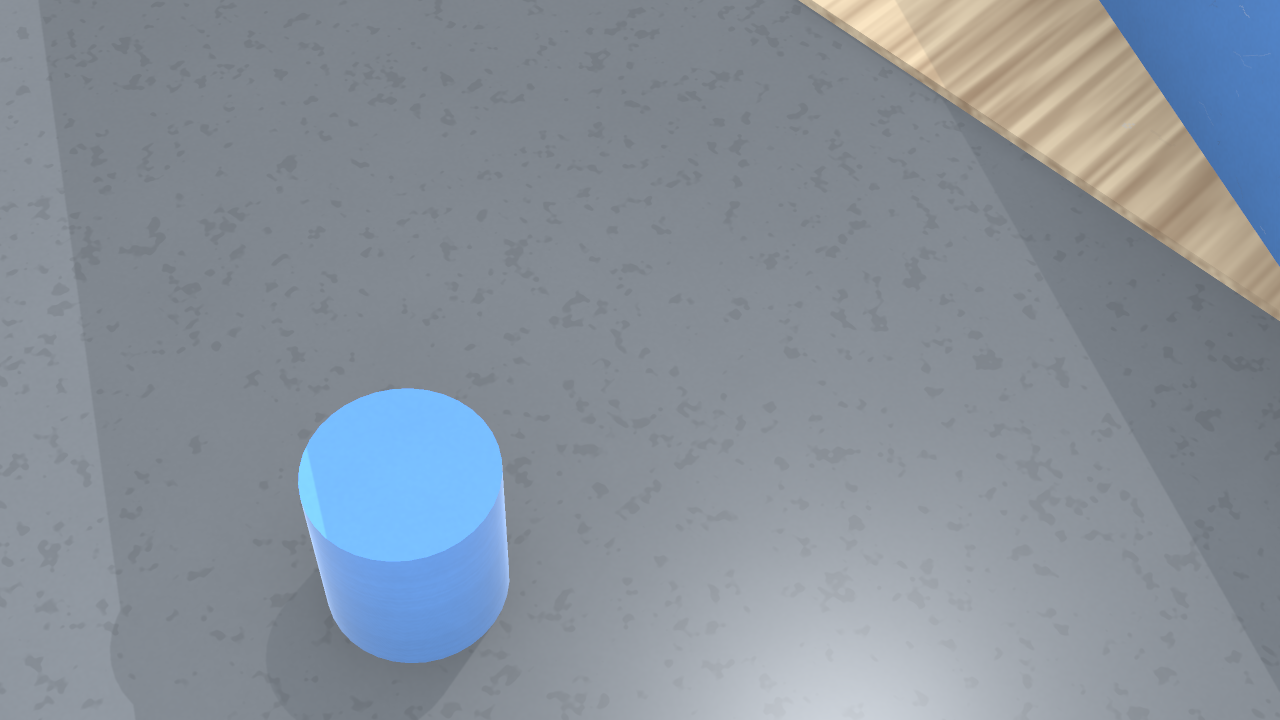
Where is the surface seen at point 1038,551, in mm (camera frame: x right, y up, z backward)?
(54, -26, -221)

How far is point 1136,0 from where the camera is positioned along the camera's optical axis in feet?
0.893

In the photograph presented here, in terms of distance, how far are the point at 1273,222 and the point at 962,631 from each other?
0.283 feet

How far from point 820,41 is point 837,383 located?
0.235ft

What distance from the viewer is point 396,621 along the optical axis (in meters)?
0.199

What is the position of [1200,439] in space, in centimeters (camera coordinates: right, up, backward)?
(8.1, -1.1, -23.3)

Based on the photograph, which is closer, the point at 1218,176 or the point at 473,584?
the point at 473,584

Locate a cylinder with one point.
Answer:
[408,523]

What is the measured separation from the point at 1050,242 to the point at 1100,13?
0.053 metres

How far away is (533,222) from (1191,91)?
0.357 ft

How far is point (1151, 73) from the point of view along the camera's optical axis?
0.273m

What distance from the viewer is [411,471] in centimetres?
19.3

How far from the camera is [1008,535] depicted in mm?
223

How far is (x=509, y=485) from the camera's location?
22.4cm

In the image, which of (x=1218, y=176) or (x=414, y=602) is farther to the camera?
(x=1218, y=176)

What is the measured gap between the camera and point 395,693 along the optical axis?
20.6 cm

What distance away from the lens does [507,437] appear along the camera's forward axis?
22.9 centimetres

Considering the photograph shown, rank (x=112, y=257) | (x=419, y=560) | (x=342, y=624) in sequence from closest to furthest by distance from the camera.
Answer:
(x=419, y=560) → (x=342, y=624) → (x=112, y=257)
